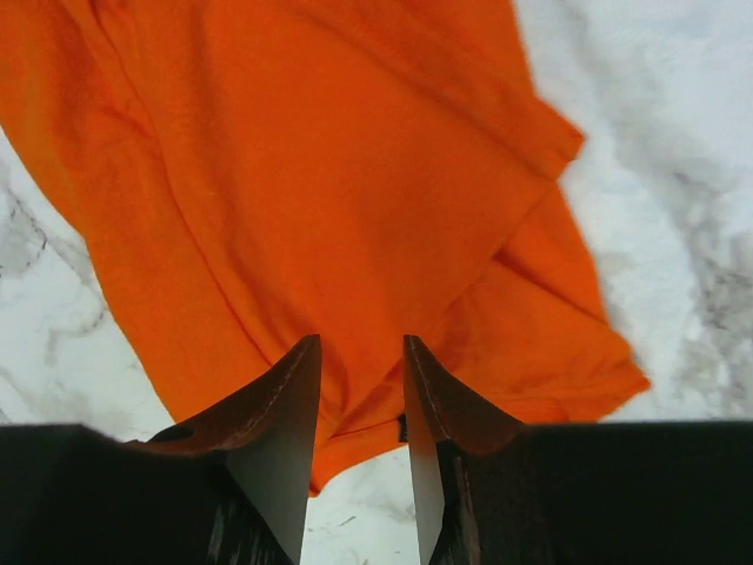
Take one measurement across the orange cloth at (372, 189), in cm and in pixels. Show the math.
Physical span ≈ 21.1 cm
Edge pixels: (94, 262), (580, 136)
Apparent span = √((580 - 94)² + (262 - 136)²) = 502 px
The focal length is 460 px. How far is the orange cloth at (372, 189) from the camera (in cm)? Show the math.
Distance from the camera = focal length × physical span / apparent span = 460 × 21.1 / 502 = 19.3 cm
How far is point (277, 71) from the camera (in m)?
0.171
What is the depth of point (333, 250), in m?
0.196
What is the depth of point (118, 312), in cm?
20.9
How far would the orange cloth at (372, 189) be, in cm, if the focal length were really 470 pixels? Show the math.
Distance from the camera = focal length × physical span / apparent span = 470 × 21.1 / 502 = 19.8 cm
